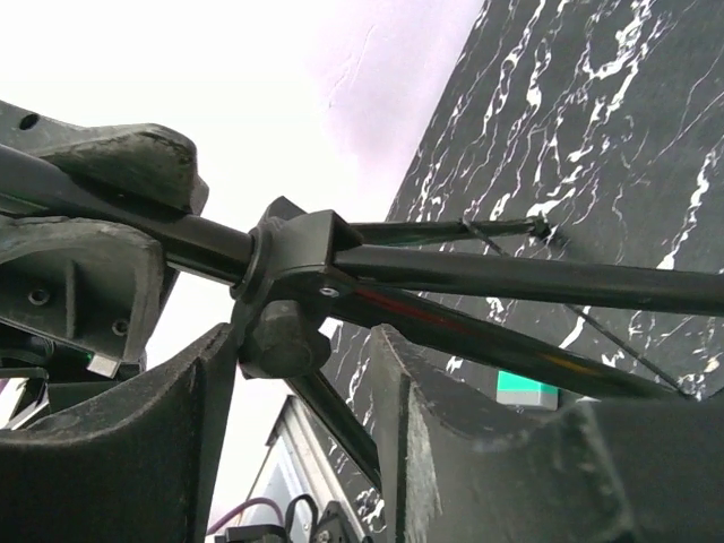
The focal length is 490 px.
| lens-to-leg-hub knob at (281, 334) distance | 0.136 m |
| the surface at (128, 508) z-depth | 0.065 m |
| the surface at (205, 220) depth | 0.152 m |
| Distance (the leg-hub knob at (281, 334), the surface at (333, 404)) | 0.054 m |
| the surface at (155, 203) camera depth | 0.145 m |
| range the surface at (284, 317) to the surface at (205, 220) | 0.043 m |
